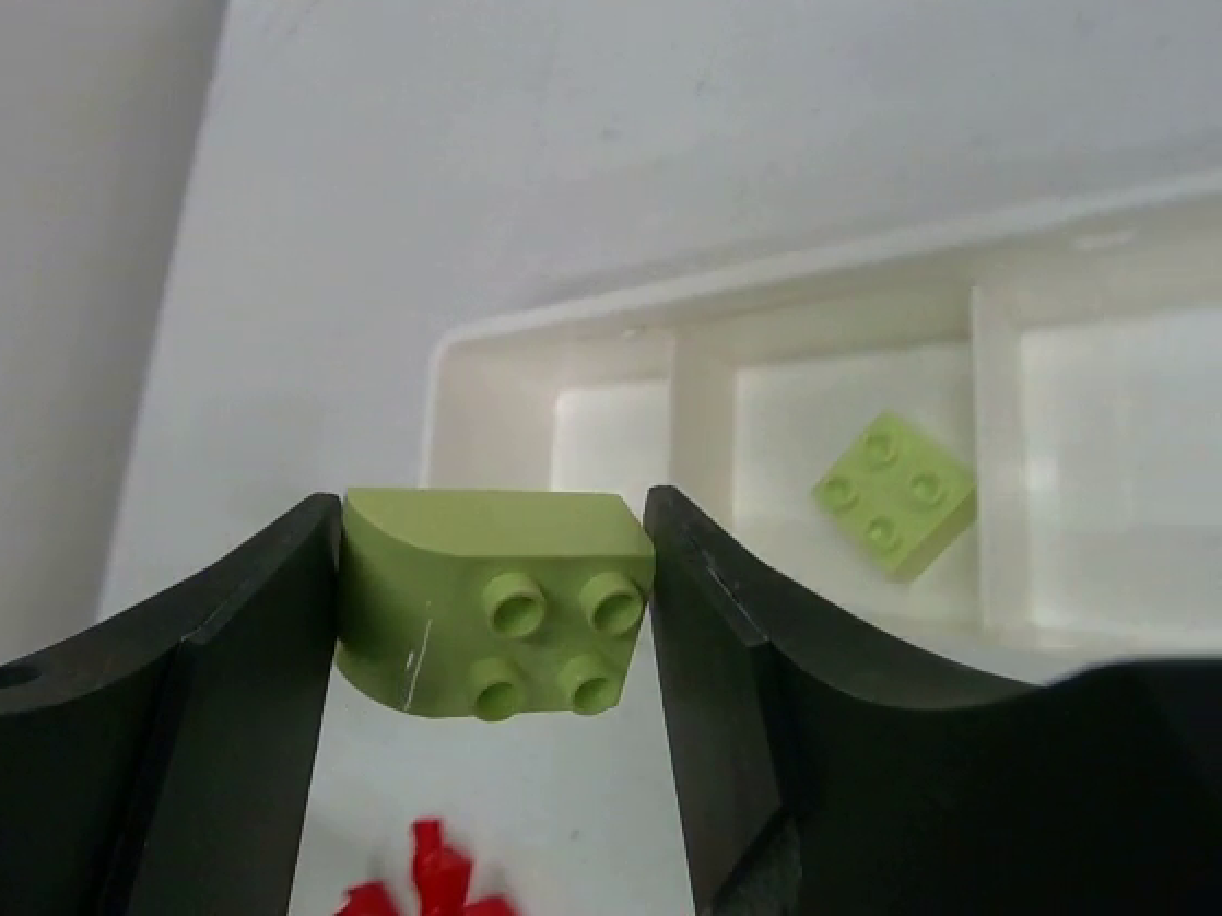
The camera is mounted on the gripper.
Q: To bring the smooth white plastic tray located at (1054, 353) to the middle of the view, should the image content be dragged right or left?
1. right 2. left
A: 2
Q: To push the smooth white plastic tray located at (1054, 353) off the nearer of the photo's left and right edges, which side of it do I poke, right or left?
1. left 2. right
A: 1
